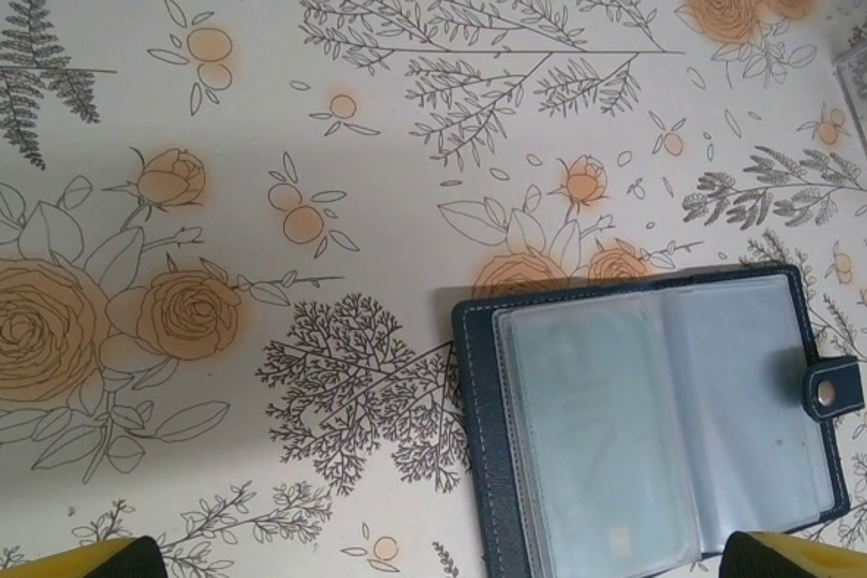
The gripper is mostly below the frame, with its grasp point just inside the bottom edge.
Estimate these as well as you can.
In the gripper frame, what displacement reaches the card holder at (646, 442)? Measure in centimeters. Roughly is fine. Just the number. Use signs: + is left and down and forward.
[-7, 4, 9]
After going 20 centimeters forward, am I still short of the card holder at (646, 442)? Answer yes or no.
no
